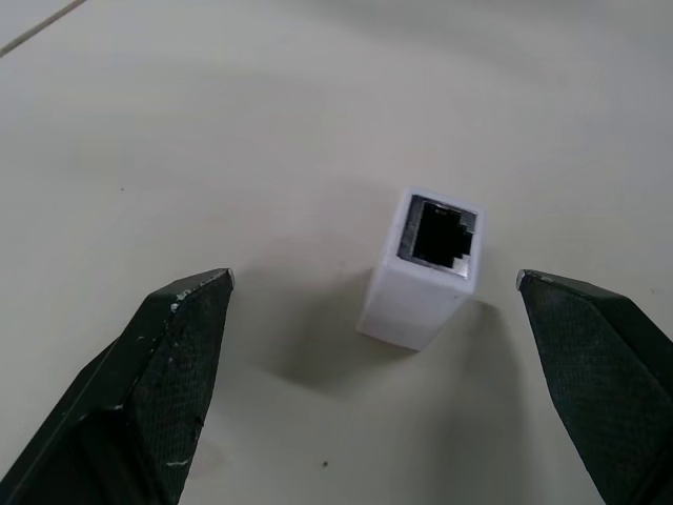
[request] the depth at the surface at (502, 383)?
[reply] Roughly 10.1 centimetres.
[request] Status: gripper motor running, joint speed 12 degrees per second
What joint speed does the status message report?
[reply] The reported joint speed is 12 degrees per second.
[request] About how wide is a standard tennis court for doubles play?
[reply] A doubles tennis court is about 11 metres (36 feet) wide.
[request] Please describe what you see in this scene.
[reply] A small white block with a dark socket in its end sits on a pale surface. Two dark gripper fingers reach in from the left and right, one on each side of it. There are a few small specks on the surface and soft shadows near the block.
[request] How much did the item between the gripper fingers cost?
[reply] The photo can't show that.
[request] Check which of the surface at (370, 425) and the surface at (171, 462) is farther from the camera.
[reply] The surface at (370, 425).
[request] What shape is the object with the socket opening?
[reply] It is a rectangular block with a roughly square end.
